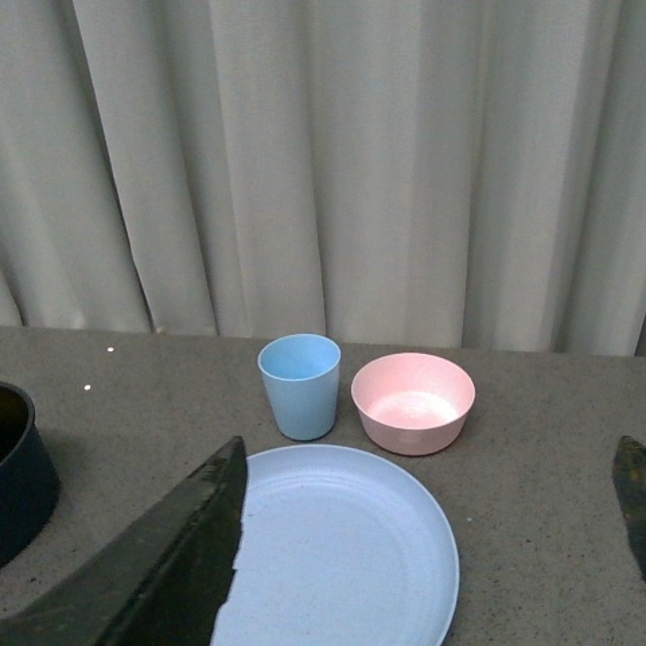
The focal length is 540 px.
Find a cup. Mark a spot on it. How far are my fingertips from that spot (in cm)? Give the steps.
Where the fingertips would meet: pixel (418, 450), depth ≈ 10.0 cm
Cup: pixel (299, 364), depth ≈ 54.2 cm
Forward = object depth - fingertip depth = 54.2 - 10.0 = 44.2 cm
Right of the fingertips ≈ -8.5 cm
Down from the fingertips ≈ 1.2 cm
Distance = √(forward² + right² + down²) = √(44.2² + (-8.5)² + 1.2²) = 45.0 cm
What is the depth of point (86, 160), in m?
0.579
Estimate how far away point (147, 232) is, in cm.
60.0
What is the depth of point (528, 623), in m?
0.364
